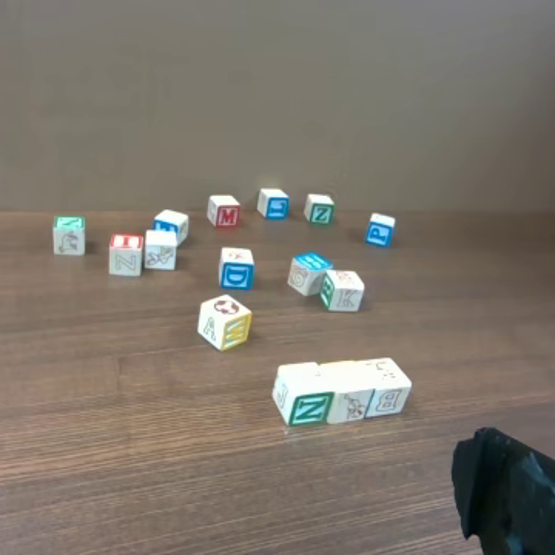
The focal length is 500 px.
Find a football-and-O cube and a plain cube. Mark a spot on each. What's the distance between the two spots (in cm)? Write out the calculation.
Football-and-O cube: pixel (127, 244), depth: about 47.8 cm
Plain cube: pixel (68, 224), depth: about 49.7 cm
Offset across the image: about 6.6 cm
Depth offset = 49.7 - 47.8 = 1.9 cm
Distance = sqrt(offset across the image^2 + depth offset^2) = sqrt(6.6^2 + 1.9^2) = 6.9 cm
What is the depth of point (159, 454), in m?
0.306
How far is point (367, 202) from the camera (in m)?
0.731
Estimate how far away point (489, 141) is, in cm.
74.2
